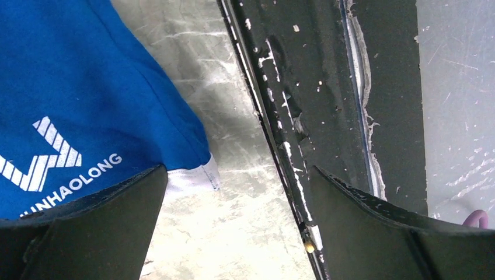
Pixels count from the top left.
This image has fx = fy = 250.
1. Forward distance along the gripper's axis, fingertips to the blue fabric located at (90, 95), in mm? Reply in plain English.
The remaining forward travel before the fingers are even with the blue fabric located at (90, 95) is 15 mm.
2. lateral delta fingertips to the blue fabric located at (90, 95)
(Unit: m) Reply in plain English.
The left-right offset of the blue fabric located at (90, 95) with respect to the end effector is 0.072 m to the left.
